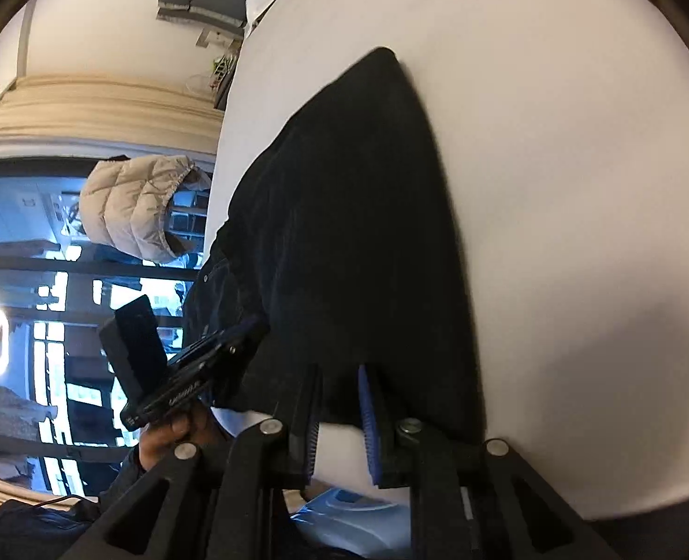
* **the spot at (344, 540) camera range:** 28.3cm.
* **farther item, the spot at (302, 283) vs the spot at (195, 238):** The spot at (195, 238).
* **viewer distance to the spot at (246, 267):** 26.3cm.
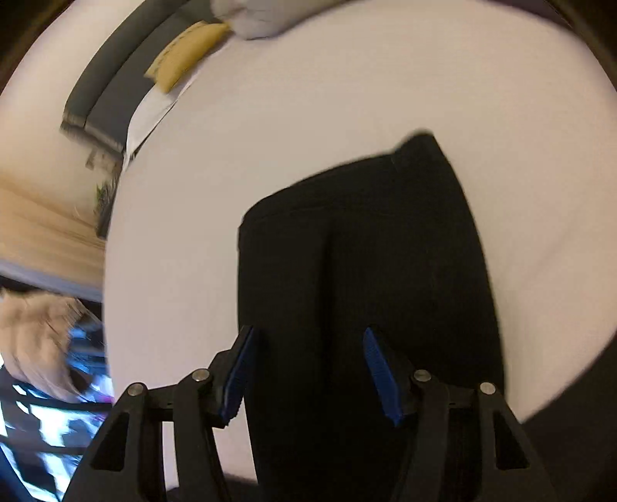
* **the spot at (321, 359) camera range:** 14.5cm.
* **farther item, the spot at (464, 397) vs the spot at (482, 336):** The spot at (482, 336).
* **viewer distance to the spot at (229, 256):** 23.0cm.
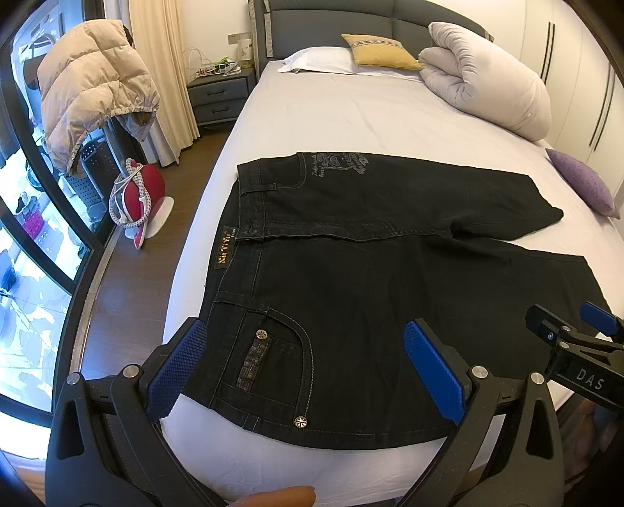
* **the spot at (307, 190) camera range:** 36.2cm.
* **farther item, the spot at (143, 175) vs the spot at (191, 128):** The spot at (191, 128).
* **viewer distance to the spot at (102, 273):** 105.6cm.
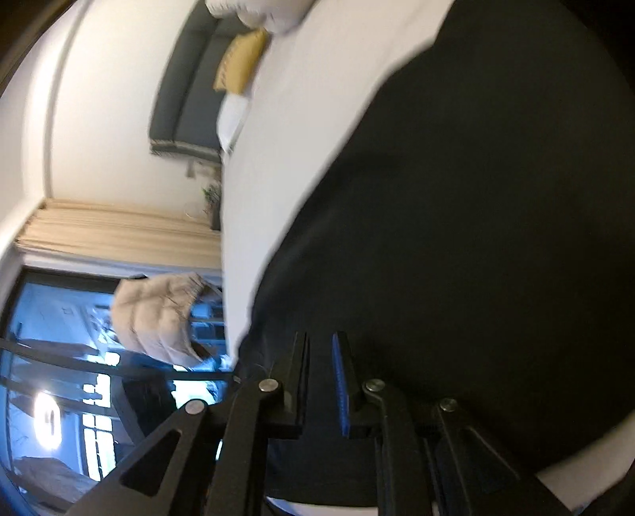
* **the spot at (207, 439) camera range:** 5.8cm.
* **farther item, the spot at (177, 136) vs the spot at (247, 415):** The spot at (177, 136).
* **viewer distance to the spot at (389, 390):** 8.1cm.
